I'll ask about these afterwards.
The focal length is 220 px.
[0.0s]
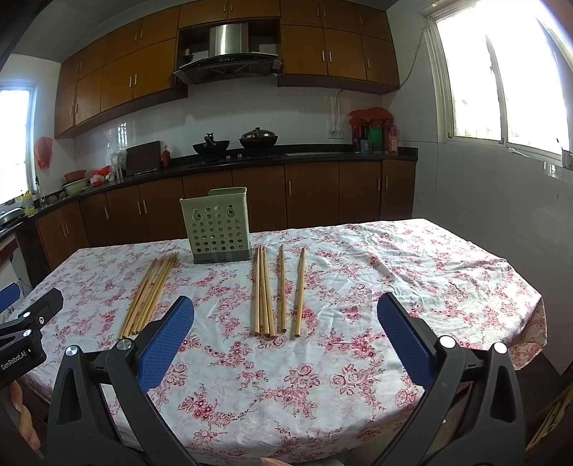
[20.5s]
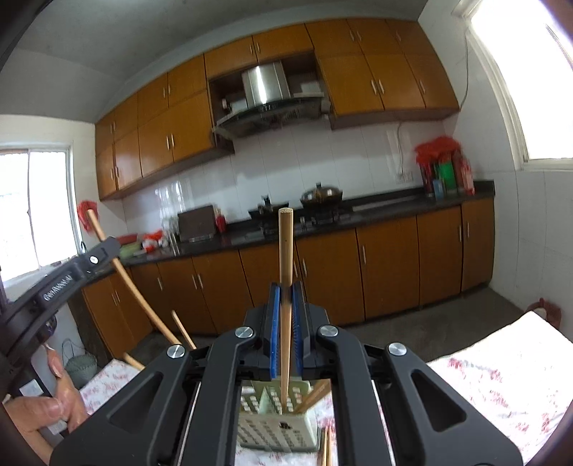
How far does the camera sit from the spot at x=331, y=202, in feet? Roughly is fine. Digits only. 5
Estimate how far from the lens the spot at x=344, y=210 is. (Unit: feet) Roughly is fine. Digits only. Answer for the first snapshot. 5
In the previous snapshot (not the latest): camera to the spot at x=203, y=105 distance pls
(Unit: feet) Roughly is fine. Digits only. 6
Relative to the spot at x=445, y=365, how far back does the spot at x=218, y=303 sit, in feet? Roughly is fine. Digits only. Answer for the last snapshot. 4
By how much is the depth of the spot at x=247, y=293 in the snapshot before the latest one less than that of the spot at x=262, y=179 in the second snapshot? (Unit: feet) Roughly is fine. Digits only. 5
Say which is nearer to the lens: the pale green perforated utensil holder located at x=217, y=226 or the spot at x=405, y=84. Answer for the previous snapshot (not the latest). pale green perforated utensil holder located at x=217, y=226
